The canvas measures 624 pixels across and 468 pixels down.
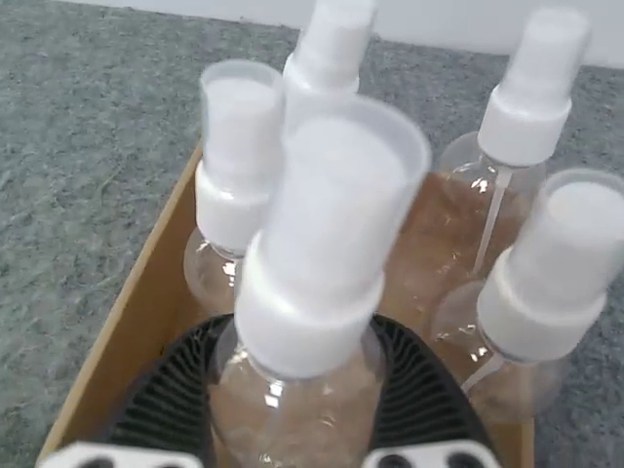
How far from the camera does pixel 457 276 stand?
0.777 feet

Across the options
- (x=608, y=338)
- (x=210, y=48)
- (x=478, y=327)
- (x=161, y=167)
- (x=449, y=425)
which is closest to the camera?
(x=449, y=425)

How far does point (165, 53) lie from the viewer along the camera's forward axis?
337mm

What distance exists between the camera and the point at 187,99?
311mm

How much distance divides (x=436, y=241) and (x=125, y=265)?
0.564ft

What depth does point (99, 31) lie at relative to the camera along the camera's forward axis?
1.144 ft

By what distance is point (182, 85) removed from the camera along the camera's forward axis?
0.318 m

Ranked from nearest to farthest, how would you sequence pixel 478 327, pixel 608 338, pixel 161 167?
pixel 478 327, pixel 608 338, pixel 161 167

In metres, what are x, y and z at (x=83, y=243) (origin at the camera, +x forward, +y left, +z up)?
(0.246, 0.132, -0.004)

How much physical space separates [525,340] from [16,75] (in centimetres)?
37.3

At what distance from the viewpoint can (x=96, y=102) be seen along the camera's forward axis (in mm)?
306

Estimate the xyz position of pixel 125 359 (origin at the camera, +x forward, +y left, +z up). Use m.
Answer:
(0.176, 0.078, -0.050)

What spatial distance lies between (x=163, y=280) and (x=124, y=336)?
3.2 cm

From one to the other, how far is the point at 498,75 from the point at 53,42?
34.5 centimetres

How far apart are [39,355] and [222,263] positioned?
14.0 centimetres

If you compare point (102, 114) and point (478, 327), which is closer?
point (478, 327)

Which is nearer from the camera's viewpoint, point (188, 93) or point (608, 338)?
point (608, 338)

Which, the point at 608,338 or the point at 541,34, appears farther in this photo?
the point at 608,338

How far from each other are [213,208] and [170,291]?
0.110 metres

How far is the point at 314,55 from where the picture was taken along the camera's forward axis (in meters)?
0.121

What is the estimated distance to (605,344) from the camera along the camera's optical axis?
0.224 m

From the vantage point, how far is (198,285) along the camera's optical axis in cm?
13.8

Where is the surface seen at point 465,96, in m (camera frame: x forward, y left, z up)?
(0.326, -0.107, 0.103)
